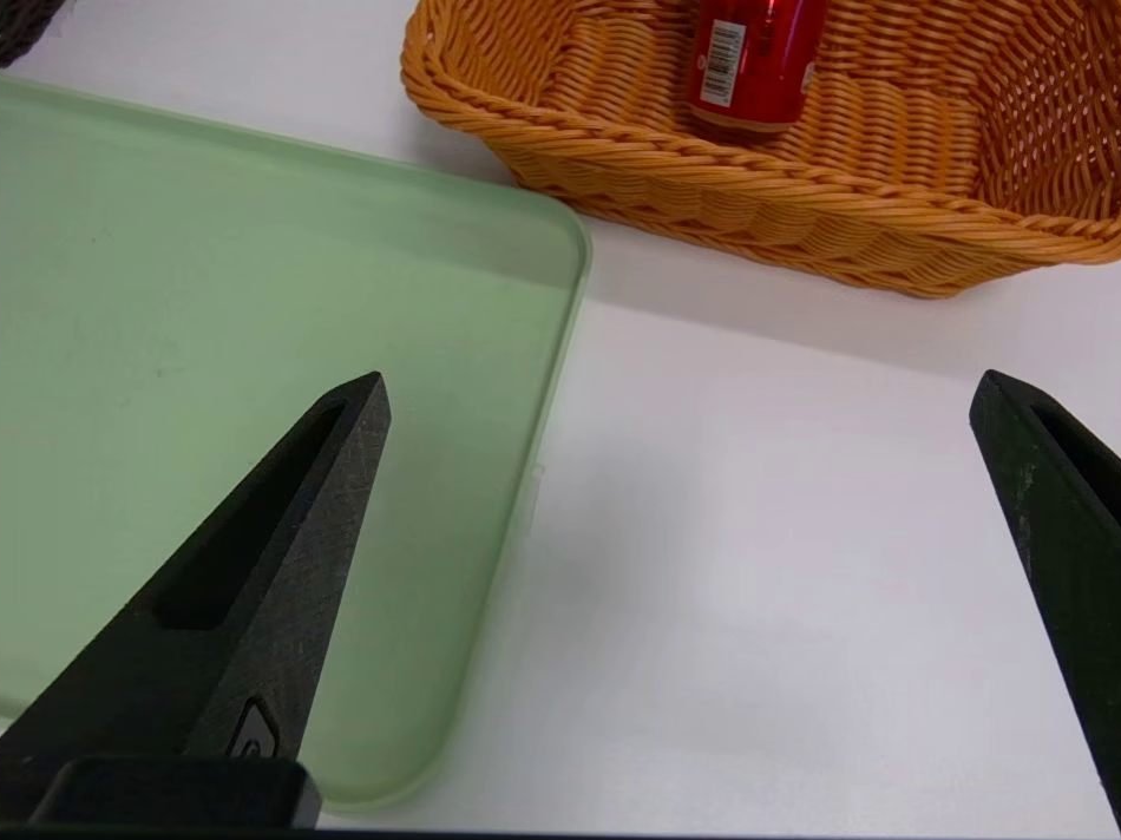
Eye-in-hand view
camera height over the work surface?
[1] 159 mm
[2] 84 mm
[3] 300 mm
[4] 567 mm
[3] 300 mm

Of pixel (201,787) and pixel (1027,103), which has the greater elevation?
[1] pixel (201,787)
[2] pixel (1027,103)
[1] pixel (201,787)

